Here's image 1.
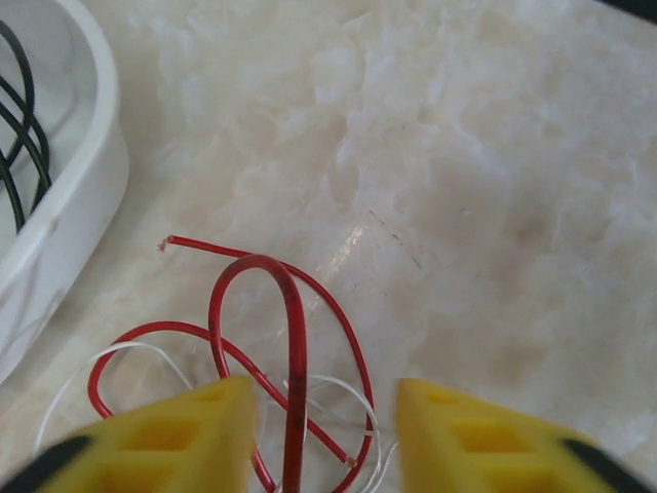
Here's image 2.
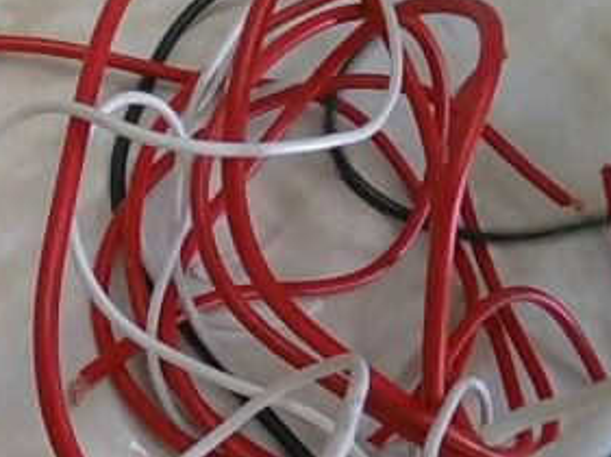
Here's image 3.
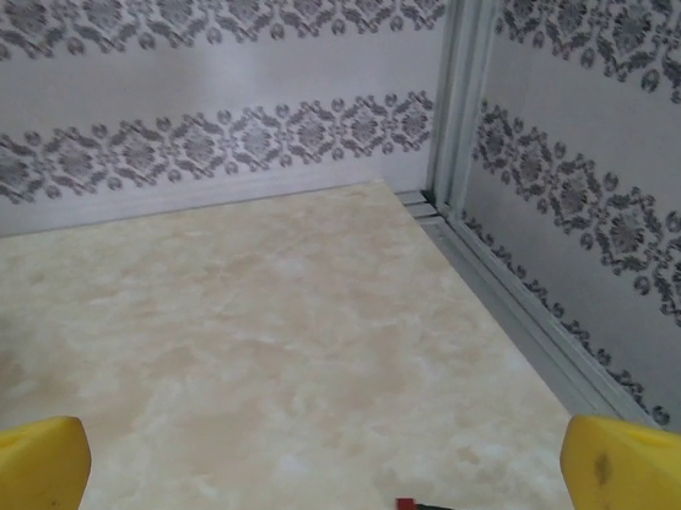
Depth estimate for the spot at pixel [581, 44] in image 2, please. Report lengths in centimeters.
27.4cm

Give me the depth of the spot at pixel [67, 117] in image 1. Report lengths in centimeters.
17.7cm

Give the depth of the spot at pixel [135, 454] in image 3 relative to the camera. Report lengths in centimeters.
29.2cm

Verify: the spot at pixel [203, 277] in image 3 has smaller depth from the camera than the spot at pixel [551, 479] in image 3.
No

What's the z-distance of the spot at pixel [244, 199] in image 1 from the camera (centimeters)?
18.9cm

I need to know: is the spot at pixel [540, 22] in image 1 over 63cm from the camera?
No

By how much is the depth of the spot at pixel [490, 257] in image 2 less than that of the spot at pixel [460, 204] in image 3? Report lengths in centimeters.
38.2cm

